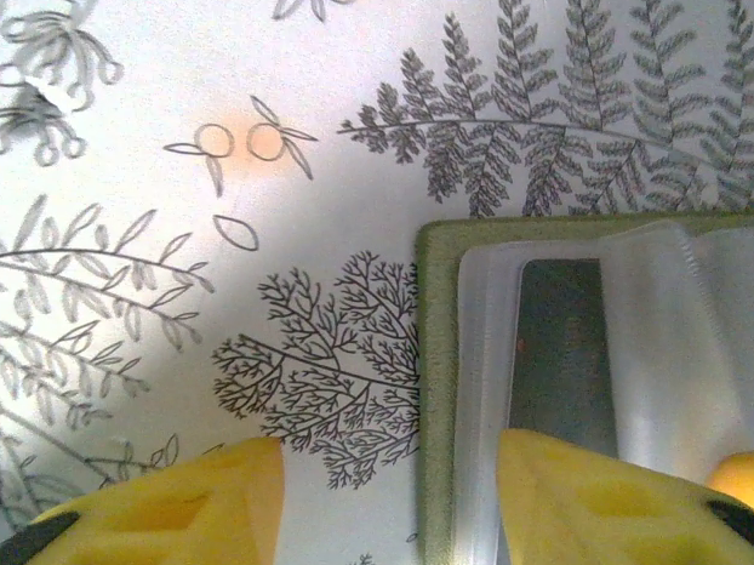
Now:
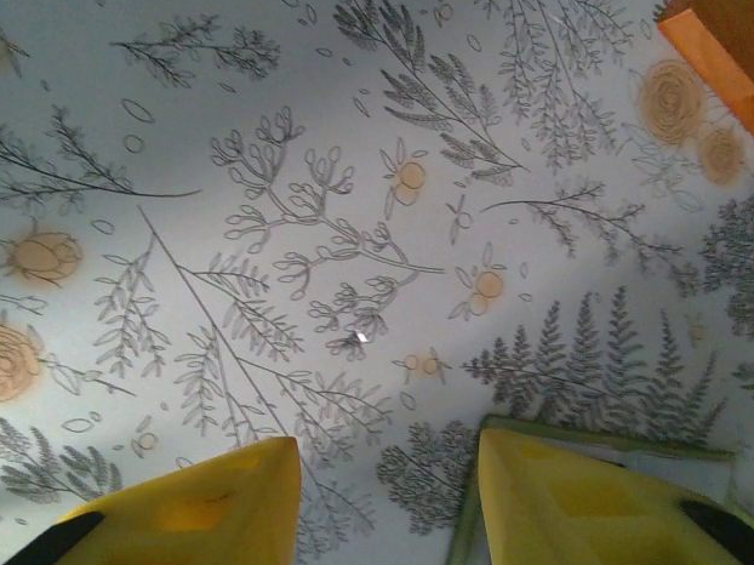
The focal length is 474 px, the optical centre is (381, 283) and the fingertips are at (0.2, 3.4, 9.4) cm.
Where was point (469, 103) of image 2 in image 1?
out of view
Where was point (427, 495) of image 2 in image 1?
[345, 412]
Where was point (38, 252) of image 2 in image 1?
out of view
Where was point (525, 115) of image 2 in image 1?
out of view
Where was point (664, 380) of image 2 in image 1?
[737, 96]
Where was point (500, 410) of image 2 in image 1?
[450, 211]
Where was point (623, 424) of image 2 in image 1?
[680, 193]
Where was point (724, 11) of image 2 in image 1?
out of view
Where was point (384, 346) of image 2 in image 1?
[129, 111]
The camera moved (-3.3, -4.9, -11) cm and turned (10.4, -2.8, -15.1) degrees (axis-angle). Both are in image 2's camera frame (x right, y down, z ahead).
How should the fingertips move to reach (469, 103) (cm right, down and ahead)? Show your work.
In image 1: out of view, so can't triangulate
Depth by eye ≈ 19.6 cm
Right of the camera = (x - centre x) × depth / focal length = (469 - 381) × 19.6 / 474 = 3.6 cm
Down from the camera = (y - centre y) × depth / focal length = (103 - 283) × 19.6 / 474 = -7.4 cm
Offset = (right, down, depth) - fingertips = (3.6, -7.4, 19.6) - (0.2, 3.4, 9.4) = (3.4, -10.8, 10.2) cm
Would the fingertips close on that exact spot? no
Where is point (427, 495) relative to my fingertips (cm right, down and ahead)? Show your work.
In image 1: (345, 412)
Lens distortion: small
Corrected for the turn = (345, 412) rotated by (-10.4, 2.8, 15.1) degrees = (320, 496)
Parallax in x = 320 - 427 = -107 px
Pixels from centre = 320 - 381 = -61 px
Depth = (focal length × move right - pixels from centre × move ahead) / parallax = (474 × (-3.3) - (-61) × (-11)) / (-107) = (-1564.2 - 671) / (-107) = -2235.2 / (-107) = 20.9 cm
Right of the camera = (x - centre x) × depth / focal length = (427 - 381) × 20.9 / 474 = 2.0 cm
Down from the camera = (y - centre y) × depth / focal length = (495 - 283) × 20.9 / 474 = 9.3 cm
Offset = (right, down, depth) - fingertips = (2.0, 9.3, 20.9) - (0.2, 3.4, 9.4) = (1.8, 5.9, 11.5) cm
Would the fingertips close on that exact spot? no
